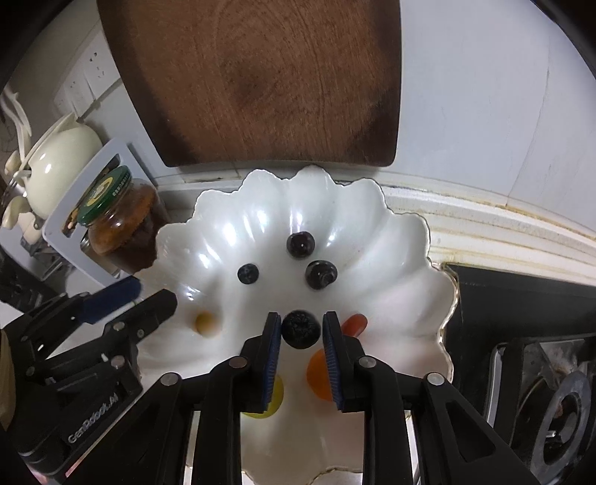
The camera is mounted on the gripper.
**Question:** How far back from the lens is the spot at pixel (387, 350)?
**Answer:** 16.8 cm.

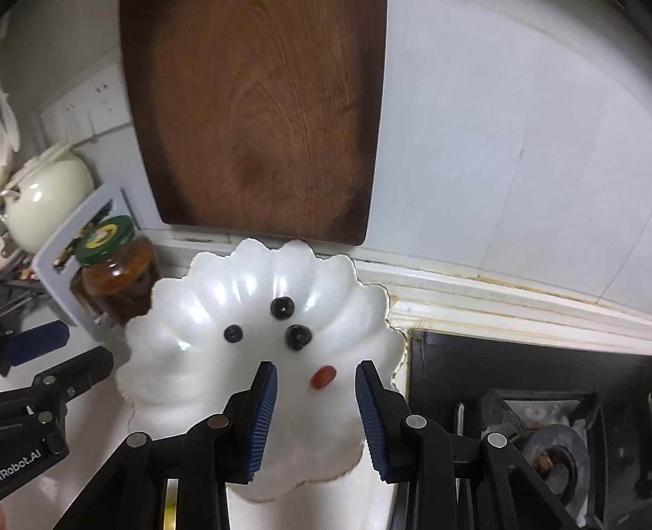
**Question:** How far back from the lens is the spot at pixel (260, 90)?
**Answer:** 20.4 cm.

